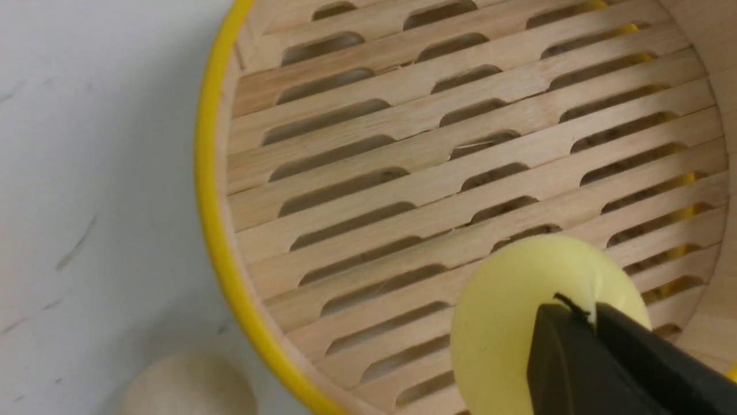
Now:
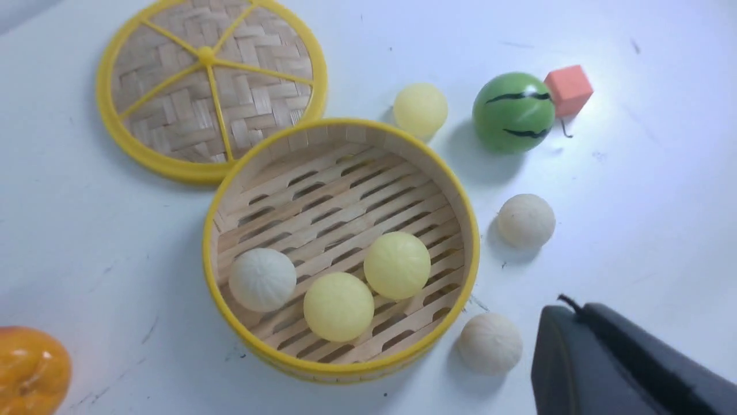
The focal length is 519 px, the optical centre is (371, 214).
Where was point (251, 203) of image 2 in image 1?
[317, 16]
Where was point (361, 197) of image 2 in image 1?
[545, 53]
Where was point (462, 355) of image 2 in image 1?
hidden
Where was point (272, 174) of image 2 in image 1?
out of view
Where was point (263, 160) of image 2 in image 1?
out of view
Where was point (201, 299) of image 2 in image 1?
[187, 197]
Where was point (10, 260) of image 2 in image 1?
out of view
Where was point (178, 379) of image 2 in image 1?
[128, 347]
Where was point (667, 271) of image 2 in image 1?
out of view
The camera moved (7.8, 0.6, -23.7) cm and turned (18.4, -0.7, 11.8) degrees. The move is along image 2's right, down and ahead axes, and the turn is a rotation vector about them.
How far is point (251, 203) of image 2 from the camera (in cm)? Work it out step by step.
Match in image 1: (317, 16)
Lens distortion: small
With the camera's turn undone = (317, 16) rotated by (-18.4, 0.7, -11.8) degrees = (306, 204)
Shift in x = 306 − 251 = 55 px
Pixels from centre = 306 − 371 = -65 px
Depth = (focal length × move right − pixels from centre × move ahead) ÷ shift = (519 × 7.8 − (-65) × (-23.7)) ÷ 55 = (4048.2 − 1540.5) ÷ 55 = 2507.7 ÷ 55 = 45.6 cm
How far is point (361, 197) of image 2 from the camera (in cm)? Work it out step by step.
Match in image 1: (545, 53)
Lens distortion: small
With the camera's turn undone = (545, 53) rotated by (-18.4, 0.7, -11.8) degrees = (524, 192)
Shift in x = 524 − 361 = 163 px
Pixels from centre = 524 − 371 = 153 px
Depth = (focal length × move right − pixels from centre × move ahead) ÷ shift = (519 × 7.8 − 153 × (-23.7)) ÷ 163 = (4048.2 − (-3626.1)) ÷ 163 = 7674.3 ÷ 163 = 47.1 cm
